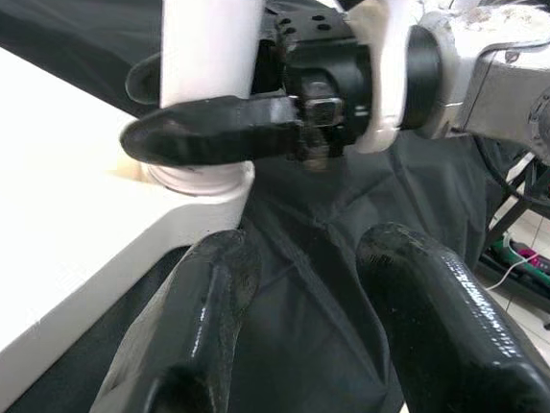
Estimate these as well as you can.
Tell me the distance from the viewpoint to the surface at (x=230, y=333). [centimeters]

6.9

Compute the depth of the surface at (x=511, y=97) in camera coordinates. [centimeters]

16.7

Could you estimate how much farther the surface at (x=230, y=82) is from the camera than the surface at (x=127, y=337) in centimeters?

9.1

